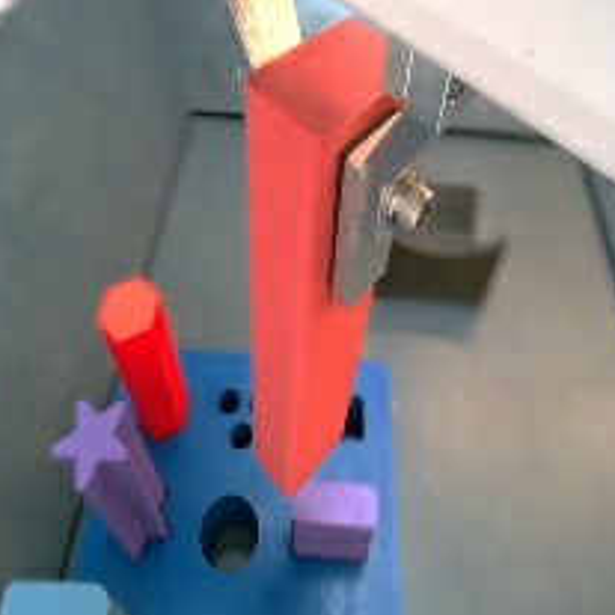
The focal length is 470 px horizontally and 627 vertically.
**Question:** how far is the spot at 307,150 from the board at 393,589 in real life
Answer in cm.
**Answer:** 27.4 cm

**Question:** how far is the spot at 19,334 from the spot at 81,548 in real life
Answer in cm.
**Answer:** 15.0 cm

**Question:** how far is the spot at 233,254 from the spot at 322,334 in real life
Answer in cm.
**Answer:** 38.5 cm

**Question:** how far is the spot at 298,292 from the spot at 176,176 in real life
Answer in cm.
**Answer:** 49.5 cm

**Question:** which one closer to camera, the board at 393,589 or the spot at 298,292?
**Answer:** The spot at 298,292

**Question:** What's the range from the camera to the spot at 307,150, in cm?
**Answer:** 11.2 cm

